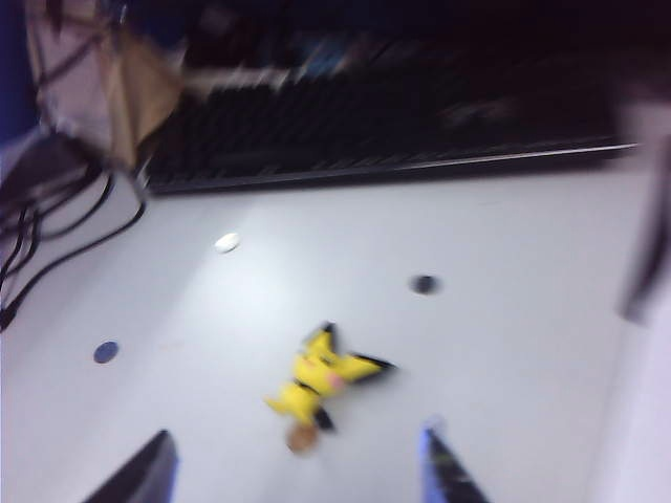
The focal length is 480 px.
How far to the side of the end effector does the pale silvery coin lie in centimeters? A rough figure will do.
10 centimetres left

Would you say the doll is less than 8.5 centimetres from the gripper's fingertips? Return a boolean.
false

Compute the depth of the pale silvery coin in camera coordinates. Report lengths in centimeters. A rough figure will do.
about 42 centimetres

